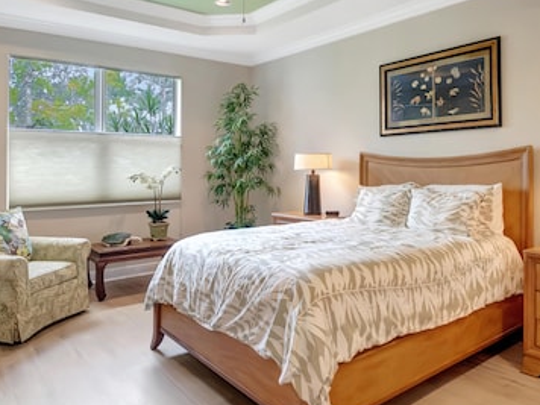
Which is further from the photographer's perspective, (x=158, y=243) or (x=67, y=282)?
(x=158, y=243)

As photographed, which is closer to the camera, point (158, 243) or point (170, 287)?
point (170, 287)

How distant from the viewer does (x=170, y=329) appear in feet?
10.1

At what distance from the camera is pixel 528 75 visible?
3232mm

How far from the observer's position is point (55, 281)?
11.9 ft

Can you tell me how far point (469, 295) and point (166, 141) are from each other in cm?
385

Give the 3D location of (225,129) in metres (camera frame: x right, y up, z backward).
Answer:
(-0.55, 0.92, -5.59)

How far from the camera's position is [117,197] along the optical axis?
5.11 meters

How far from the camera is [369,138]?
4.48 m

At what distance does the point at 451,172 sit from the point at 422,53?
1.10 metres

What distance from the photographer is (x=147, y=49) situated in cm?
514

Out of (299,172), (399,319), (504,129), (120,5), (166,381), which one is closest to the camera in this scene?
(399,319)

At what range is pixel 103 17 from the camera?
13.8 feet

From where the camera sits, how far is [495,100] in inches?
134

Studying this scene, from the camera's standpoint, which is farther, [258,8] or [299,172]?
[299,172]

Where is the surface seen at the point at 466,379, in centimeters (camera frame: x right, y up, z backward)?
(118, -105, -278)

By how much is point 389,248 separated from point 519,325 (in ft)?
4.55

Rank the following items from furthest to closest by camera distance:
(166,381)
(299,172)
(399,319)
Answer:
(299,172) → (166,381) → (399,319)

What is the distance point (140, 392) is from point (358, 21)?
3.70 m

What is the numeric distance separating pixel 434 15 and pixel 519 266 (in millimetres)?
2182

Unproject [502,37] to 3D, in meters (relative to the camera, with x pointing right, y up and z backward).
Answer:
(1.80, 1.28, -3.34)

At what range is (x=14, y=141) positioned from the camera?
4.50m

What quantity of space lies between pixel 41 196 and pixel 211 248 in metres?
2.75
